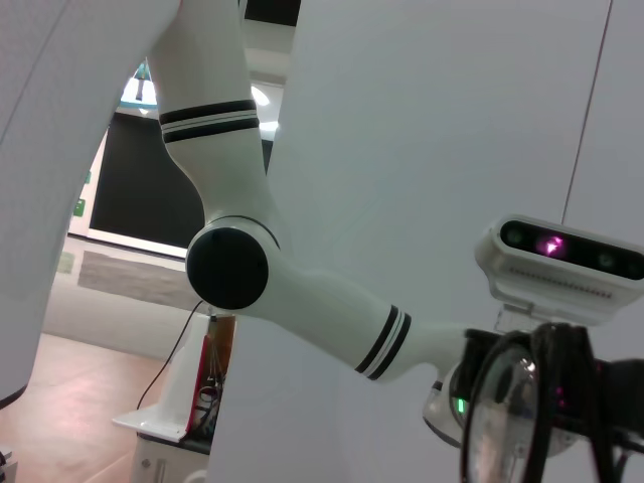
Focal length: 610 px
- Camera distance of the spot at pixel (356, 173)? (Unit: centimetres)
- Close to 71.3cm.
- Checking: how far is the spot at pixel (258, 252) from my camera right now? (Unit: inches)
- Roughly 15.4in.
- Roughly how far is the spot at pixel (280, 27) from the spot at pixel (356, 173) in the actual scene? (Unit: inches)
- I get 143.6in.
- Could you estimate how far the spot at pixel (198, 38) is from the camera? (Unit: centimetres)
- 36.9cm or so.
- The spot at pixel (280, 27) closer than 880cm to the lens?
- Yes
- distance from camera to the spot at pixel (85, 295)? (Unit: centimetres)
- About 328.3cm from the camera.
